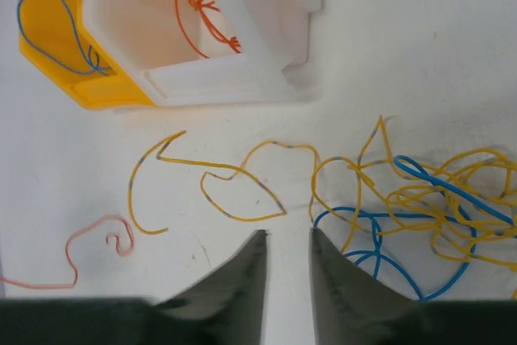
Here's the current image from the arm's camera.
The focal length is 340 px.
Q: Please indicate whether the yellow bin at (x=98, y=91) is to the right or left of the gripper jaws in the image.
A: Left.
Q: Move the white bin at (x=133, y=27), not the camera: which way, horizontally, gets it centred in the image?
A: Right.
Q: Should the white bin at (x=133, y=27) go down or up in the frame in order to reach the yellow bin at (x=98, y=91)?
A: Down.
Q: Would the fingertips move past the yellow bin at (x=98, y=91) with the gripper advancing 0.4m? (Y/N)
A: Y.
